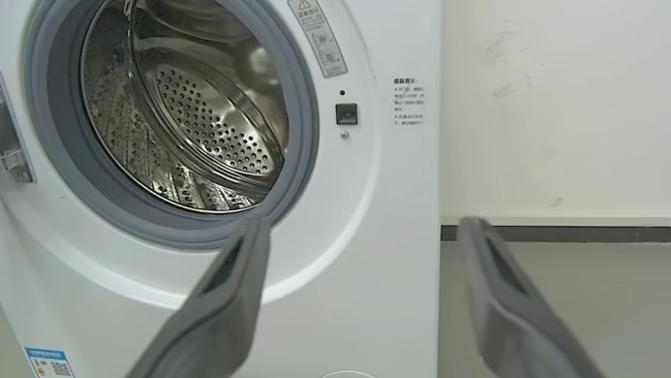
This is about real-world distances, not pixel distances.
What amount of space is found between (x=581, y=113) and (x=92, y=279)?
983mm

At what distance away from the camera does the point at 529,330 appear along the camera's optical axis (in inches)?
3.04

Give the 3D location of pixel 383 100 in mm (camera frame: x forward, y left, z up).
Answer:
(471, -47, 87)

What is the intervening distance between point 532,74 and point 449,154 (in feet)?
0.817

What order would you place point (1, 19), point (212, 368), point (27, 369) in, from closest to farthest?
1. point (212, 368)
2. point (1, 19)
3. point (27, 369)

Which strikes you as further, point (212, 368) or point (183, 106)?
point (183, 106)

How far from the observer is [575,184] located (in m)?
1.088

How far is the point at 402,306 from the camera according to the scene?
56.8cm

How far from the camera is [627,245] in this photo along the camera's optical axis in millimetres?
1104

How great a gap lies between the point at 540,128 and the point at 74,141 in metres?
0.907

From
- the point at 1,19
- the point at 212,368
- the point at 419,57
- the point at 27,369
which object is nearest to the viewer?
the point at 212,368

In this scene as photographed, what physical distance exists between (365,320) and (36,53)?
0.487 metres

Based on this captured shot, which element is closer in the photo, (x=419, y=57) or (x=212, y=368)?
(x=212, y=368)

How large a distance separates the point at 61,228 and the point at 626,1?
3.498 feet

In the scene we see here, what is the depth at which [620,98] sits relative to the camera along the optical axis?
998mm

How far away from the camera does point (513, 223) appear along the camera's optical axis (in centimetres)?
114.6

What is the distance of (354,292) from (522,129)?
684 mm

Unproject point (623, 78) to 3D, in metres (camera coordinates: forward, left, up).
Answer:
(0.981, -0.603, 0.234)

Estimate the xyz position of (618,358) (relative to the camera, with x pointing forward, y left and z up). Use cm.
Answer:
(78.7, -48.6, -29.1)

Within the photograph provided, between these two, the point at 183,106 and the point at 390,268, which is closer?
the point at 390,268

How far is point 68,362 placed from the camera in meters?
0.717

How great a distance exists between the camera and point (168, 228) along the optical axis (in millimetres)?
609

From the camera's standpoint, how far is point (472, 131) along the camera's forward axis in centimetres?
108.8
